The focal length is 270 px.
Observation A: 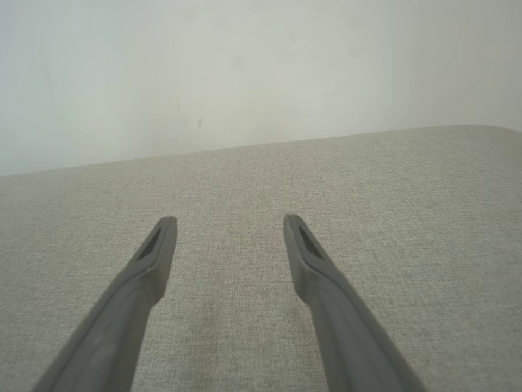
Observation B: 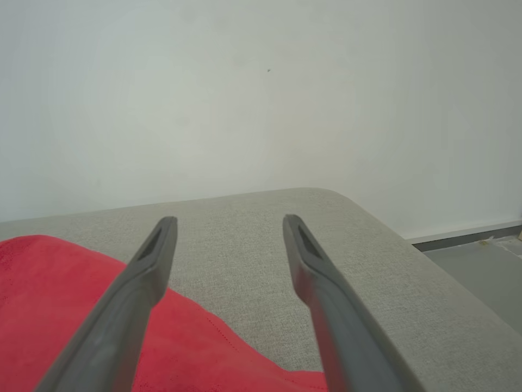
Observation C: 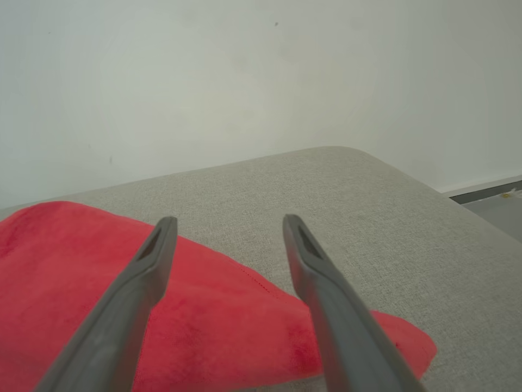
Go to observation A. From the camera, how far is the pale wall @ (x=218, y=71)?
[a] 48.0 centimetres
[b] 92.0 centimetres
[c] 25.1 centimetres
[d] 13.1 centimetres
[a]
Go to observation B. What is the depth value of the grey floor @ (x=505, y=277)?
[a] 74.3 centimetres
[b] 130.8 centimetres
[a]
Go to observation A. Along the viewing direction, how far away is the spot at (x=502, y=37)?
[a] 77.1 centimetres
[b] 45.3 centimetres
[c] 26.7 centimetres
[b]
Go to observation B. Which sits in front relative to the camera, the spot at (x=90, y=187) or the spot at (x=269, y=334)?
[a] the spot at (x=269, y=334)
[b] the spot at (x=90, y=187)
[a]
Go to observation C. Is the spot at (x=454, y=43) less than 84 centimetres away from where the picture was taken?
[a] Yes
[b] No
[a]
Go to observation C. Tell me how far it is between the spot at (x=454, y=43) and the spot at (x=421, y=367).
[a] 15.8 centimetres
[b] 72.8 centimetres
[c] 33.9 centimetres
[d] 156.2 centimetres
[b]
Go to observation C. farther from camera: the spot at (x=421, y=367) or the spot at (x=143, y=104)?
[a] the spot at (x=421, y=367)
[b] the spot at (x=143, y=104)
[b]
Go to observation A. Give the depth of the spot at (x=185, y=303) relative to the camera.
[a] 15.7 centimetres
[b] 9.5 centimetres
[a]
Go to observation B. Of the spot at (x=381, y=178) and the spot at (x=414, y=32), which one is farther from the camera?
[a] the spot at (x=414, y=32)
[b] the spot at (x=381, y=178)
[b]
